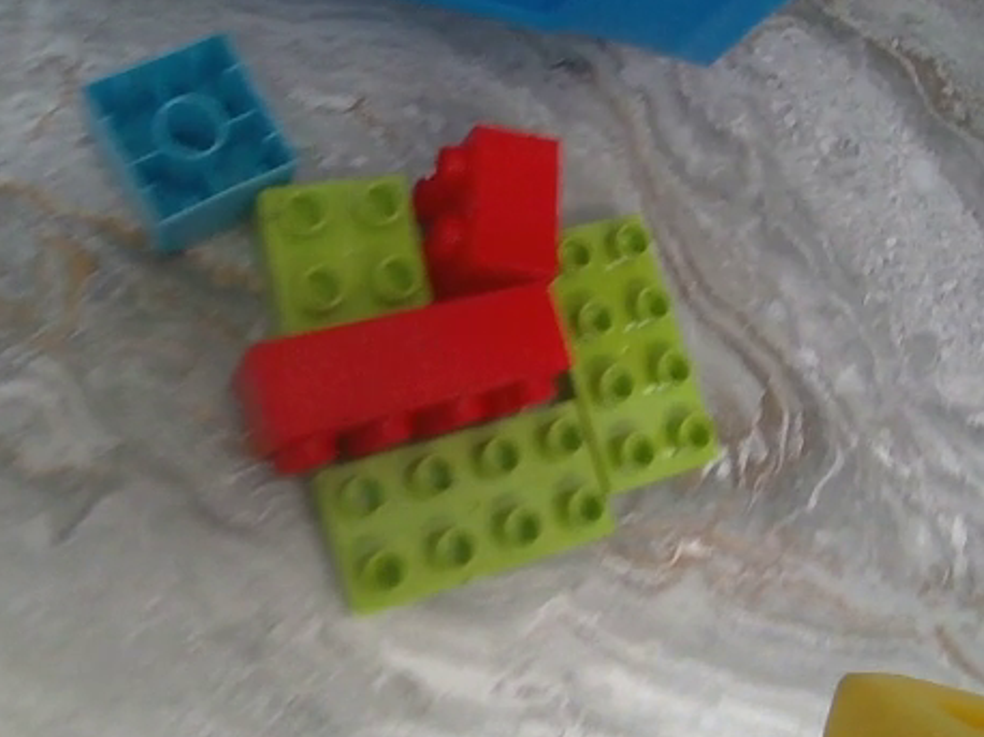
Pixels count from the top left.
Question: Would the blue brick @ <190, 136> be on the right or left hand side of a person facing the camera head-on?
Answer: right

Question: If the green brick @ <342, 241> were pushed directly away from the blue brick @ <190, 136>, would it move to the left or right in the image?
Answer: right

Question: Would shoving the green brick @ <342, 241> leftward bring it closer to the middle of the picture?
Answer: no

